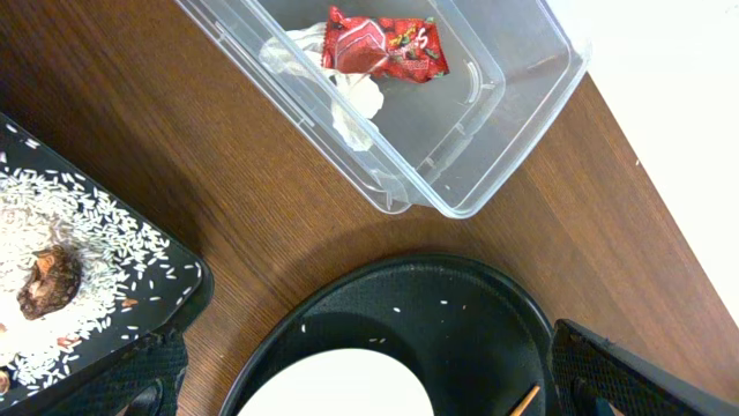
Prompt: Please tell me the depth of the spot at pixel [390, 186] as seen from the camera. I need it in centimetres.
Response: 32.5 cm.

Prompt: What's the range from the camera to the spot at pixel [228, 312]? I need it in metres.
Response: 0.293 m.

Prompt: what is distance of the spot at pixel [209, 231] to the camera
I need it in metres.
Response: 0.287 m.

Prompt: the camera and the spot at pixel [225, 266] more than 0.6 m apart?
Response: No.

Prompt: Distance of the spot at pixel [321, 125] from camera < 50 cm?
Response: Yes.

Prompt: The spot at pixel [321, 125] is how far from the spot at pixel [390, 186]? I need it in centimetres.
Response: 7.8 cm.

